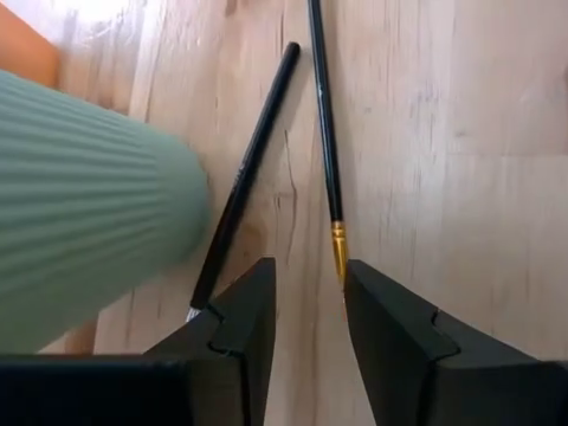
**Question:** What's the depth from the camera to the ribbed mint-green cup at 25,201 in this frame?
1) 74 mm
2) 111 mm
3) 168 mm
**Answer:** 1) 74 mm

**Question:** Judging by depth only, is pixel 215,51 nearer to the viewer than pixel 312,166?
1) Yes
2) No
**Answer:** 2) No

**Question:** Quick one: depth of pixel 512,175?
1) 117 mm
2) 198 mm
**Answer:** 1) 117 mm

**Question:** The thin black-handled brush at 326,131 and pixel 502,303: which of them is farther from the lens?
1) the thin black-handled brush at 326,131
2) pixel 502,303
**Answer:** 1) the thin black-handled brush at 326,131

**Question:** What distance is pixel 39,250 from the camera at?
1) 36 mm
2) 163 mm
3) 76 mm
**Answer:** 3) 76 mm

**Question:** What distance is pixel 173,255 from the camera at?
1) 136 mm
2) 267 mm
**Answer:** 1) 136 mm

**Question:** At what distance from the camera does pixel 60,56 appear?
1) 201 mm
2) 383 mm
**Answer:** 1) 201 mm

